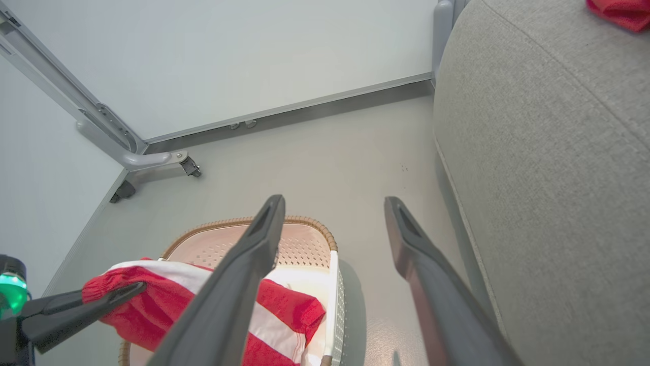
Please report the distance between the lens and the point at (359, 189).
Approx. 56.5 centimetres.
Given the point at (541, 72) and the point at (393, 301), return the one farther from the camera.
The point at (393, 301).
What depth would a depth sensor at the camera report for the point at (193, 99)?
Approx. 71.9 centimetres.
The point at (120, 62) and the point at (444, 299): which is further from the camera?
The point at (120, 62).
